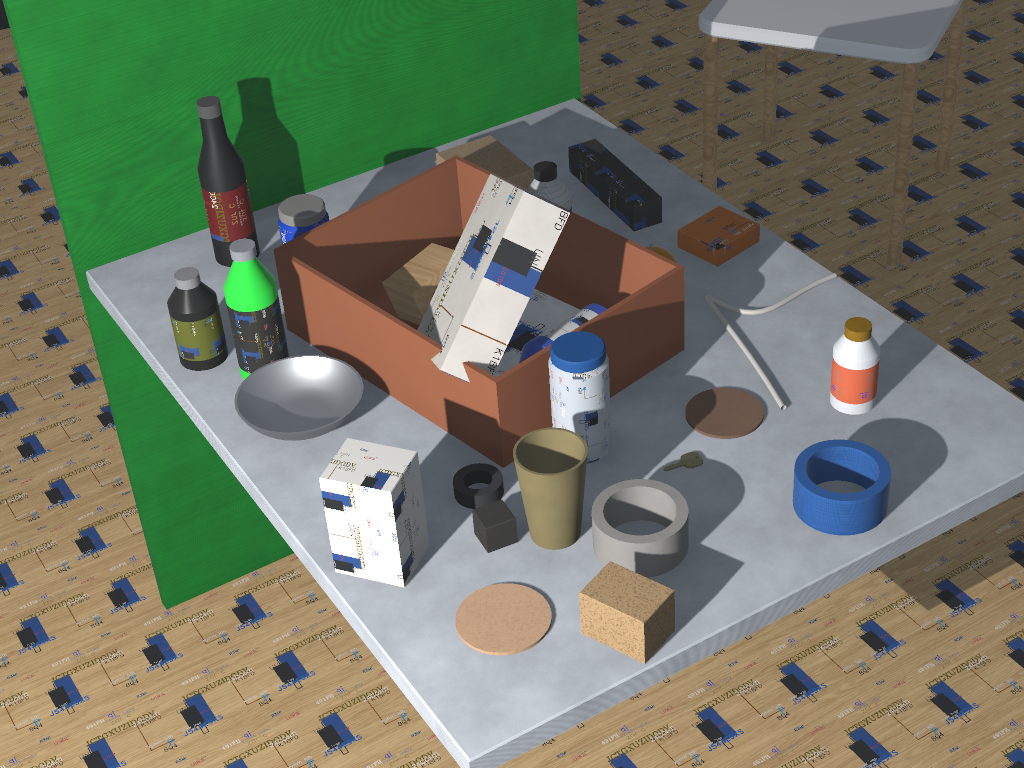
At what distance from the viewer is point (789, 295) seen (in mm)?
2103

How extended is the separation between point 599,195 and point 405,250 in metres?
0.297

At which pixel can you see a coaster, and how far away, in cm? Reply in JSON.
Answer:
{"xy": [503, 619], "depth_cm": 168.9}

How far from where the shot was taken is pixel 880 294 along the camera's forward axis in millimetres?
3199

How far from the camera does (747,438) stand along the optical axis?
189.7cm

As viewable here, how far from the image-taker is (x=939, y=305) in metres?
3.159

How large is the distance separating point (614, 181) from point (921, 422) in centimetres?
59.4

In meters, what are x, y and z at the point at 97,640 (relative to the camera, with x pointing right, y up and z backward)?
(-0.639, -0.395, -2.598)

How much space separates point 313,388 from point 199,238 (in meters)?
0.413

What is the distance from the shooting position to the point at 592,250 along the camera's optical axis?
6.797 feet

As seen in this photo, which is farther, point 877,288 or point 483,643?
point 877,288

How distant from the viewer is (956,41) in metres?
3.358

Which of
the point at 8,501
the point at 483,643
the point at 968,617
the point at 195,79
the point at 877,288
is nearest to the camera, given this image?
the point at 483,643

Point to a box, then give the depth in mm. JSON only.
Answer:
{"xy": [615, 185], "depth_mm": 2275}

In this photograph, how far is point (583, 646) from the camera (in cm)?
165.9

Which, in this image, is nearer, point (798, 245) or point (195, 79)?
point (195, 79)

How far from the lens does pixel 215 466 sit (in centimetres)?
255.1

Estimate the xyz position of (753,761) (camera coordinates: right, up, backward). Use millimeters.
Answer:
(334, -522, -2330)

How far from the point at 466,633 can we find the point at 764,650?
3.047 feet
